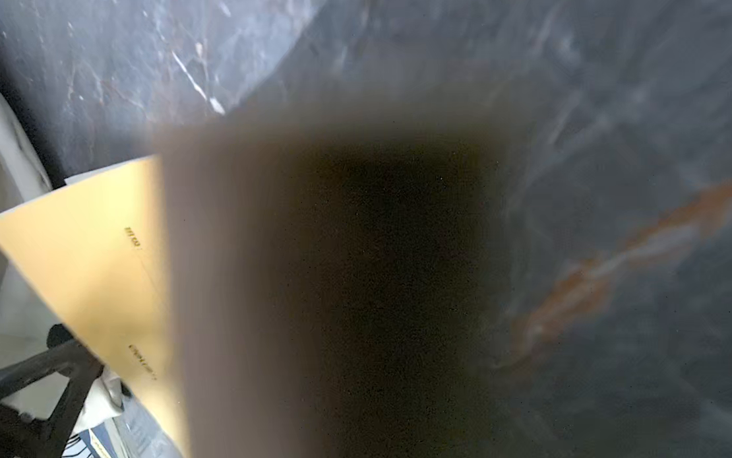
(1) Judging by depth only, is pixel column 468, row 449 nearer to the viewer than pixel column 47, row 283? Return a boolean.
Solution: True
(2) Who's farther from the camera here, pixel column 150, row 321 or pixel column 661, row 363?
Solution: Pixel column 150, row 321.
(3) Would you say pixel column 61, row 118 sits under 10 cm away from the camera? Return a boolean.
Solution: False
